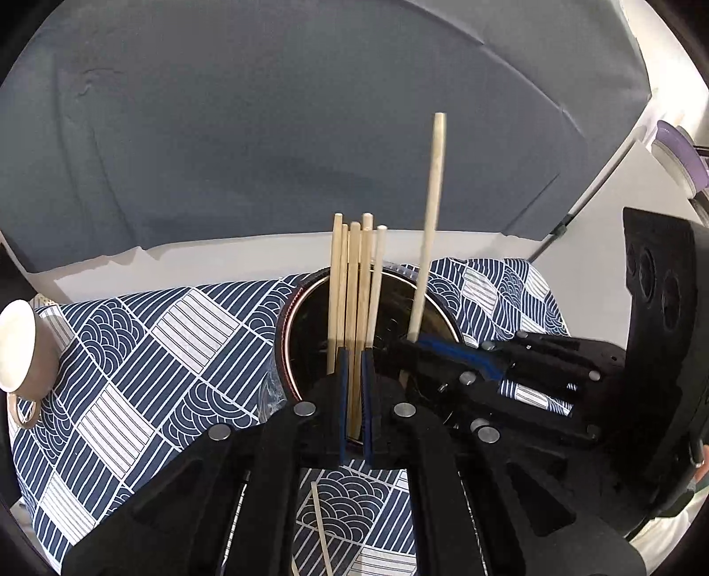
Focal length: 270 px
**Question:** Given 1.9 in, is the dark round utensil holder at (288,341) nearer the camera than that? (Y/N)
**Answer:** N

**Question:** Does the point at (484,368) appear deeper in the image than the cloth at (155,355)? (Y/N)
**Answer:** N

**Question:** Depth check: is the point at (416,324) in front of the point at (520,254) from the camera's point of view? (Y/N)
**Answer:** Y

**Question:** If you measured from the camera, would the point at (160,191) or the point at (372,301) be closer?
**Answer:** The point at (372,301)

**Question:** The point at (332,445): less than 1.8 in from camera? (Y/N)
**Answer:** N

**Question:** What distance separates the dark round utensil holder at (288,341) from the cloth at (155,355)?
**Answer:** 8.2 in

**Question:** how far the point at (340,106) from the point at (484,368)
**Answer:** 9.7 in

